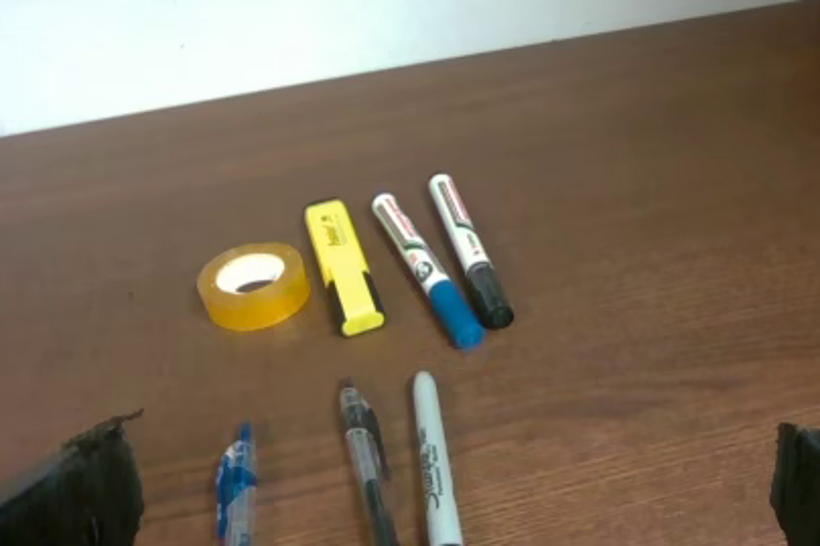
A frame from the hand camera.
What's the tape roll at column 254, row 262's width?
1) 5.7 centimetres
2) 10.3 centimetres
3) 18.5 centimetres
1)
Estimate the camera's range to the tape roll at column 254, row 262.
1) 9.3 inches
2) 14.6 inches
2)
